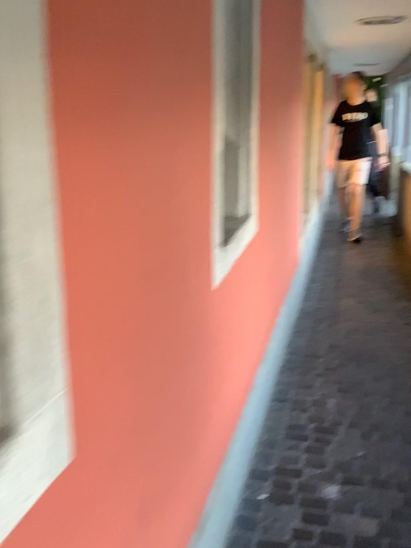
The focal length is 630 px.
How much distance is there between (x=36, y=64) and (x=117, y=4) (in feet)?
0.90

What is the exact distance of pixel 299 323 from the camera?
430cm

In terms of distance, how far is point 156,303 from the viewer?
4.23 feet

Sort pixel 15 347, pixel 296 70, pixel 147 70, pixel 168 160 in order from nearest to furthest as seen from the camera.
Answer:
pixel 15 347, pixel 147 70, pixel 168 160, pixel 296 70

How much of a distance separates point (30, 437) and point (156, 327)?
51 cm

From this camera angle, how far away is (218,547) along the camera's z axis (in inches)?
79.2

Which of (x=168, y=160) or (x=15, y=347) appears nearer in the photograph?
(x=15, y=347)

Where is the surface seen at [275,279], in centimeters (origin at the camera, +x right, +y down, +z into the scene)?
(39, 3, 353)

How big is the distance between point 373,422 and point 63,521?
87.0 inches

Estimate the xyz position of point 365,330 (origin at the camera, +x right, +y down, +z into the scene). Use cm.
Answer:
(104, 37, 415)

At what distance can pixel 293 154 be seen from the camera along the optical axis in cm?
370

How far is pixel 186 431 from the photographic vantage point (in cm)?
162

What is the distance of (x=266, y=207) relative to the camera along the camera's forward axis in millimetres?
3385

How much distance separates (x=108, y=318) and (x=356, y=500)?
1617 millimetres

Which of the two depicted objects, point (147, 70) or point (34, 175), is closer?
point (34, 175)

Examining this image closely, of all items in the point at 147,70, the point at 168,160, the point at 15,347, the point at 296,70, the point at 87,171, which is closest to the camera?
the point at 15,347

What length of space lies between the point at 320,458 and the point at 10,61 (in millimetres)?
2239

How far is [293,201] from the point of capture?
3.92 m

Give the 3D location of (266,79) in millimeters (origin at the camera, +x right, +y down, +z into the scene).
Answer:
(316, -1008, 3306)

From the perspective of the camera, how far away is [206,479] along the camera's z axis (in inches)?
74.5

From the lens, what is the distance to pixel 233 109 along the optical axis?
94.6 inches

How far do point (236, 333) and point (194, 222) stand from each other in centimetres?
83

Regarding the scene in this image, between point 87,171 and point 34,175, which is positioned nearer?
point 34,175
